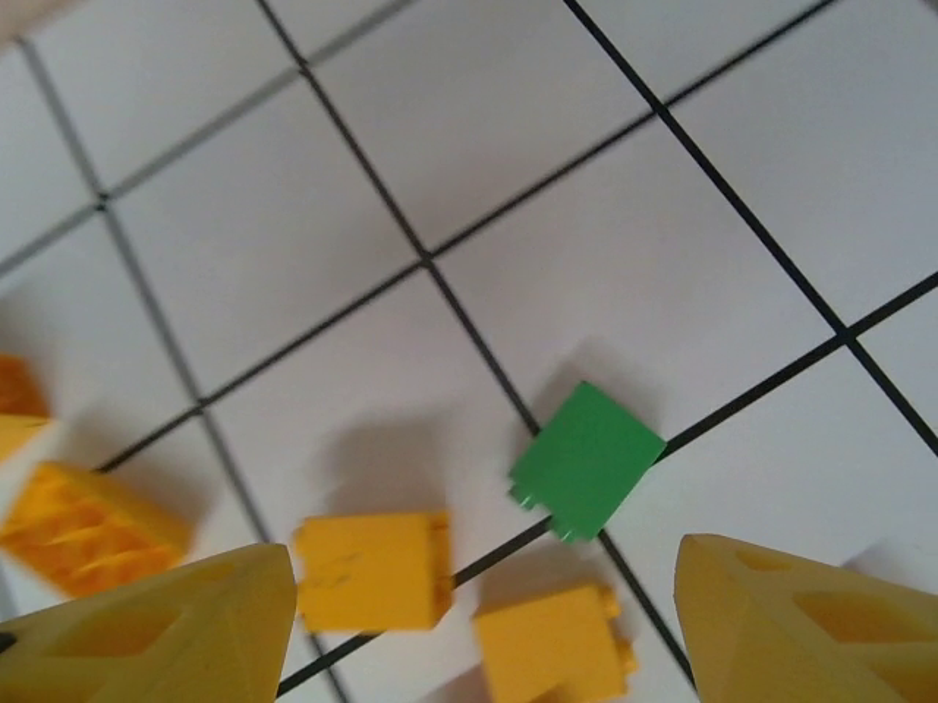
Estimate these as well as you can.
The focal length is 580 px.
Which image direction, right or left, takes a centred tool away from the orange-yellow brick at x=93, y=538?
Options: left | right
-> right
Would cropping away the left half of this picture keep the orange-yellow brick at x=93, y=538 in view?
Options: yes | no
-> no
